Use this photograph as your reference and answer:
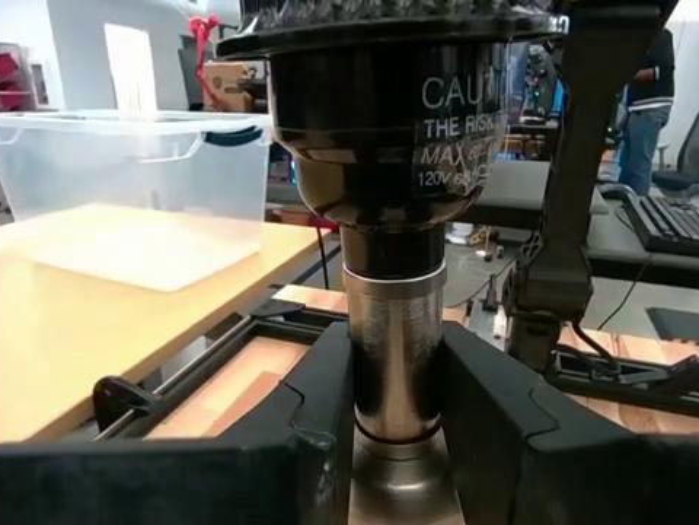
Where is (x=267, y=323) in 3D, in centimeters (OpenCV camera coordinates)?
(-11.9, 8.8, 68.4)

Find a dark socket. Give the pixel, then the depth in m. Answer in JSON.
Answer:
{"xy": [396, 133], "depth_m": 0.074}

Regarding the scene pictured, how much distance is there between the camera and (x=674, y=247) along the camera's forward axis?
811 mm

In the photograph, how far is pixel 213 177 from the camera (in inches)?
29.18

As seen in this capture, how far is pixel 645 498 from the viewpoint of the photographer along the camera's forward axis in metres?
0.038

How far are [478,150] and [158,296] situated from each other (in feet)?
2.394

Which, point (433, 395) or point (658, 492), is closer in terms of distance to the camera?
point (658, 492)

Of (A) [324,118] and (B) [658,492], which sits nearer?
(B) [658,492]

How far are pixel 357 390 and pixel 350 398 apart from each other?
0.011m

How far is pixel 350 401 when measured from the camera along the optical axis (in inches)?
3.44

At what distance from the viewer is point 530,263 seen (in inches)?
21.01

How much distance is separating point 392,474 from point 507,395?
39 millimetres

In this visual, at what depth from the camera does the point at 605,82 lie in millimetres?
408

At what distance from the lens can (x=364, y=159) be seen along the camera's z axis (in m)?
0.077

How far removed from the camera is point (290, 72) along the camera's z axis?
0.258ft

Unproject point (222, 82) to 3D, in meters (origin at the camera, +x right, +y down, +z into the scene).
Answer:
(-0.627, -0.885, 2.328)
